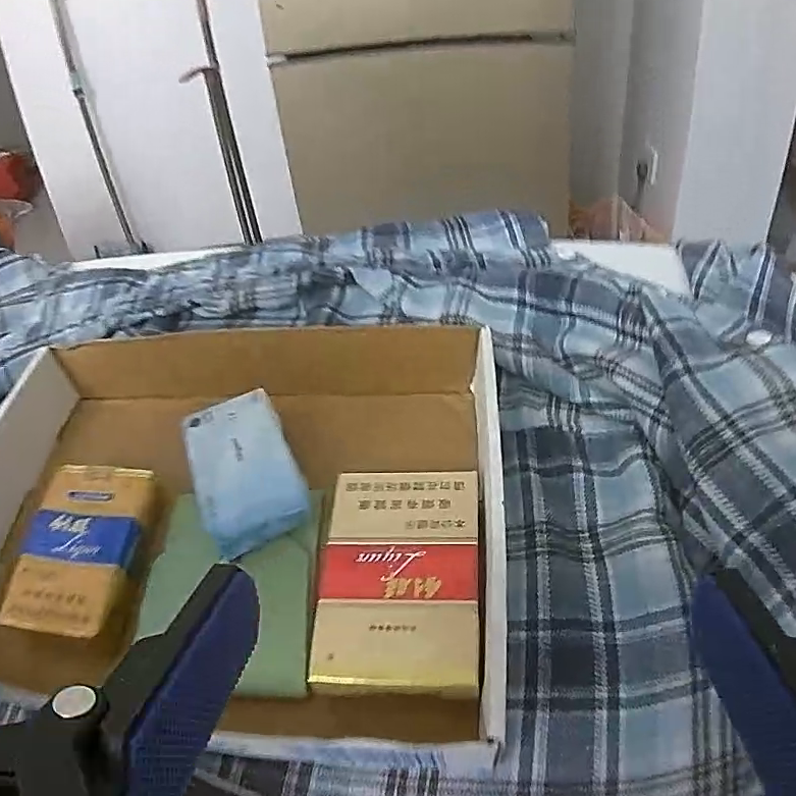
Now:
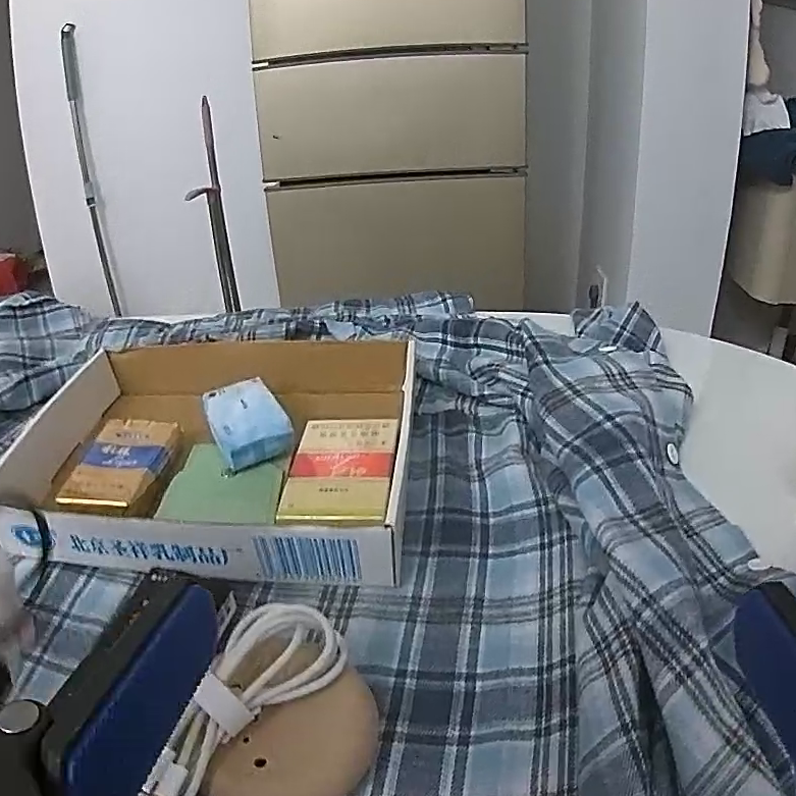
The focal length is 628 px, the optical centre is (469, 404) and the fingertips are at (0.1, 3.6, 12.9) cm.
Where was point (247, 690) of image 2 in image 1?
out of view
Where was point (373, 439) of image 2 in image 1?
[443, 515]
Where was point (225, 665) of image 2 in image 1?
out of view
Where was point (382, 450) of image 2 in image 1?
[460, 540]
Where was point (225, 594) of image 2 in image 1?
out of view
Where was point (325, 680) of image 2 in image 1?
out of view
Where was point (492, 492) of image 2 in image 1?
[618, 585]
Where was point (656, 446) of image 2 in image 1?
out of view
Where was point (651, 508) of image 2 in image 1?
out of view
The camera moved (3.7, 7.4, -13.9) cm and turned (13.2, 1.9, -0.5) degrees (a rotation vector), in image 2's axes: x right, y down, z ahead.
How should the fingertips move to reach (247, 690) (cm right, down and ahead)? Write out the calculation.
In image 1: out of view, so can't triangulate
Estimated depth ≈ 20.4 cm
Right of the camera ≈ -8.2 cm
Down from the camera ≈ 10.6 cm
From the fingertips = (right, down, depth) - fingertips = (-8.2, 10.6, 20.4) - (0.1, 3.6, 12.9) = (-8.3, 7.0, 7.5) cm
Between the fingers? no
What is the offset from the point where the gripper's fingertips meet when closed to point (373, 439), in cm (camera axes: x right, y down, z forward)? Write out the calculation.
In image 1: (443, 515)
Lens distortion: small
Corrected for the turn = (443, 515) rotated by (-13.2, -1.9, 0.5) degrees = (418, 674)
Shift in y = 674 - 439 = 235 px
Pixels from centre = 674 - 404 = 270 px
Depth = (focal length · move down - pixels from centre · move ahead) / shift = (628 · 7.4 - 270 · (-13.9)) / 235 = (4647.2 - (-3753)) / 235 = 8400.2 / 235 = 35.7 cm
Right of the camera = (x - centre x) · depth / focal length = (373 - 469) · 35.7 / 628 = -5.5 cm
Down from the camera = (y - centre y) · depth / focal length = (439 - 404) · 35.7 / 628 = 2.0 cm
From the fingertips = (right, down, depth) - fingertips = (-5.5, 2.0, 35.7) - (0.1, 3.6, 12.9) = (-5.6, -1.6, 22.8) cm
Between the fingers? no
